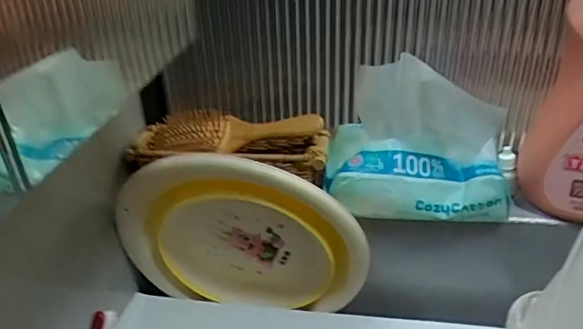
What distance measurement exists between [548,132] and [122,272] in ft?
1.725

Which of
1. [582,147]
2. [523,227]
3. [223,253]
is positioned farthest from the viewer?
[223,253]

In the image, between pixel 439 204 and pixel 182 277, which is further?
pixel 182 277

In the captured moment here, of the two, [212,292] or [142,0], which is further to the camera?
[212,292]

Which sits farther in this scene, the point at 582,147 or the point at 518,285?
the point at 518,285

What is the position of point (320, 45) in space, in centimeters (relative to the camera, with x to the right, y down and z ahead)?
(3.6, -14.8, 60.1)

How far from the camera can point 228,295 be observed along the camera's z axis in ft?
2.078

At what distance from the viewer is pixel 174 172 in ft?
1.586

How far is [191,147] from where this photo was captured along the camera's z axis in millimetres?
577

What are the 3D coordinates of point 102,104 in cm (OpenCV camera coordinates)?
(-23.4, -7.5, 59.8)

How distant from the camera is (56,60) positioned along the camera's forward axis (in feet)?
1.755

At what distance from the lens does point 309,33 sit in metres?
0.553

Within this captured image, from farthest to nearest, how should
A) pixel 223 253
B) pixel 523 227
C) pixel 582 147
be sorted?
pixel 223 253, pixel 523 227, pixel 582 147

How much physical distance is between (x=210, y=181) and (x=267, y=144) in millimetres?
117

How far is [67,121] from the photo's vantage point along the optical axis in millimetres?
605

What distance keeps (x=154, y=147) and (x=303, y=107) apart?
32.3cm

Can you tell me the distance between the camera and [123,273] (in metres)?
0.618

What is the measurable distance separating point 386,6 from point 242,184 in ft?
0.867

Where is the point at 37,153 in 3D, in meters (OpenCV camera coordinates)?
(-0.316, -0.013, 0.600)

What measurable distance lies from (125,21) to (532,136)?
20.09 inches

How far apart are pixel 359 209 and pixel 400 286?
4.95 inches

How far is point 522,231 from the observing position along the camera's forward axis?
21.22 inches

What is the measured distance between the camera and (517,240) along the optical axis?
1.793 feet
